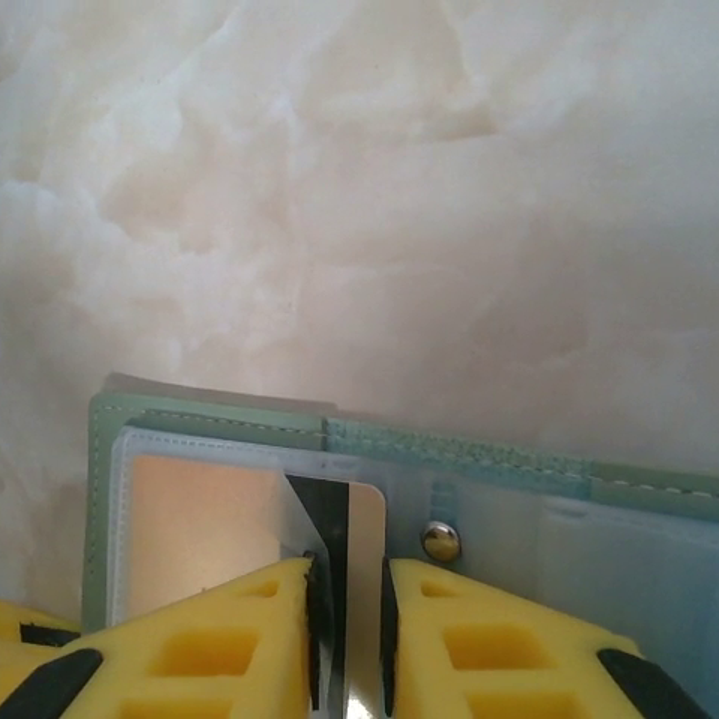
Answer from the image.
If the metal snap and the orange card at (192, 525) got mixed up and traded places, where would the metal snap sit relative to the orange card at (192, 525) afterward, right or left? left
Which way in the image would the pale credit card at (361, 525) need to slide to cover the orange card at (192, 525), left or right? left
